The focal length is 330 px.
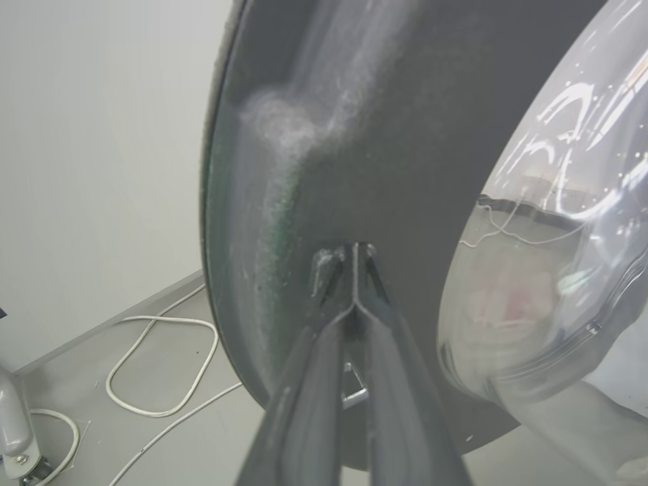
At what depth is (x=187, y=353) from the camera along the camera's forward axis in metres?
0.789

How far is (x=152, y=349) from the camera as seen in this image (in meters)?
0.805

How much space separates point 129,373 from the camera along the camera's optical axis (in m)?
0.762

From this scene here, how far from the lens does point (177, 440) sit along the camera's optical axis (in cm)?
62.9

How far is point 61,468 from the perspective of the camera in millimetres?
605

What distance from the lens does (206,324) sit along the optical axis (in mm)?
850

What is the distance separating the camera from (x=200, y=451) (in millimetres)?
606

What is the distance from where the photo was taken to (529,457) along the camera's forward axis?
0.507 metres

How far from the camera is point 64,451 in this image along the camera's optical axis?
0.630 m

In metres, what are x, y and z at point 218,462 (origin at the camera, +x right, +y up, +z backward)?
(-0.180, -0.374, -0.587)
